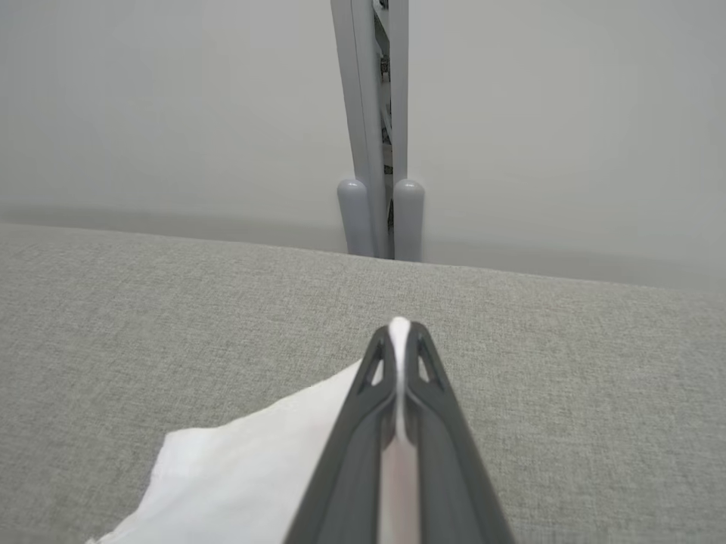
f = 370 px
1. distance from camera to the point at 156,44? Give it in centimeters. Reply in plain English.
Measured from the camera, the point at 156,44 is 37.9 cm away.
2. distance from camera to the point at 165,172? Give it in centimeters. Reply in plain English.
Measured from the camera, the point at 165,172 is 48.6 cm away.
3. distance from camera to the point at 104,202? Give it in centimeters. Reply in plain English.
Measured from the camera, the point at 104,202 is 54.6 cm away.
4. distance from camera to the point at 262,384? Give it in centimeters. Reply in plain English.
Measured from the camera, the point at 262,384 is 18.3 cm away.
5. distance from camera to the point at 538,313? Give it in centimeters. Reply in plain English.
Measured from the camera, the point at 538,313 is 21.1 cm away.
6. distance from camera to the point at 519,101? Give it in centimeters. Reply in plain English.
Measured from the camera, the point at 519,101 is 33.7 cm away.
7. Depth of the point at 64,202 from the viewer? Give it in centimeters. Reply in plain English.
The z-distance from the camera to the point at 64,202 is 56.4 cm.
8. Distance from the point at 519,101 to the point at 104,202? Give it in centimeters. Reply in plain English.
The 3D distance between the point at 104,202 and the point at 519,101 comes to 55.2 cm.
